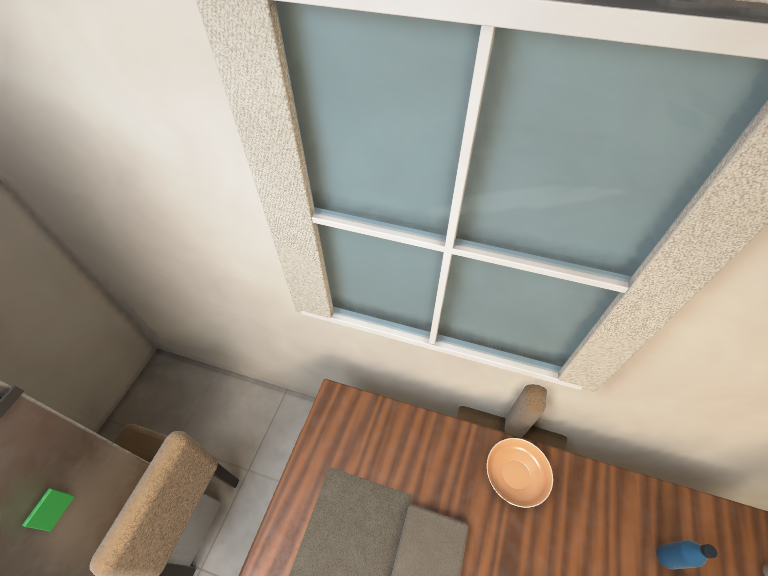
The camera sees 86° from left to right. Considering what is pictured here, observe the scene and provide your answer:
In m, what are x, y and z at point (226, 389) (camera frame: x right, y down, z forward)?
(-0.932, 0.601, 2.431)

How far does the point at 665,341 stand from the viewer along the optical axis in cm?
111.7

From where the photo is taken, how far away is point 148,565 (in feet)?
4.495

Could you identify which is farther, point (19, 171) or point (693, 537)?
point (19, 171)

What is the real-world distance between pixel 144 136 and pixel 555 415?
1.713m

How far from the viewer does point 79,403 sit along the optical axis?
2.124 metres

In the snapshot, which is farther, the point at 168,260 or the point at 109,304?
the point at 109,304

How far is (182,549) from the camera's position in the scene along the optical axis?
1800 millimetres

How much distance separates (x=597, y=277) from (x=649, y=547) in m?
0.994

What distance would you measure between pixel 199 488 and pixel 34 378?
98.5 cm

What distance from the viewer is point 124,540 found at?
1.234 meters

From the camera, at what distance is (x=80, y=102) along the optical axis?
3.574ft

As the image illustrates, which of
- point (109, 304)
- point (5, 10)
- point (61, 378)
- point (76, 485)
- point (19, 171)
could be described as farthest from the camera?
point (109, 304)

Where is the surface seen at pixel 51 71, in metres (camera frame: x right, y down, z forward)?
(-0.837, -0.545, 1.035)

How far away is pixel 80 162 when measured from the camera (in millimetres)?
1299

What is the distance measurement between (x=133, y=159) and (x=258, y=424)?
1.586 m

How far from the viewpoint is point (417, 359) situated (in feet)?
5.378

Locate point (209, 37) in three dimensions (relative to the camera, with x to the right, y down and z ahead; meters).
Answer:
(-0.315, -0.453, 0.742)

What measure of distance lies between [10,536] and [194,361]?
1579mm

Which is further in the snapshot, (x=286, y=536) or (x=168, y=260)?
(x=168, y=260)

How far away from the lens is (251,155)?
938mm

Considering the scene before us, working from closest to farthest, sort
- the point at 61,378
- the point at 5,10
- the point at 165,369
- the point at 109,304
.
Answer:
the point at 5,10 → the point at 61,378 → the point at 109,304 → the point at 165,369

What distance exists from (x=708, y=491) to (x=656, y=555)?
0.719 m
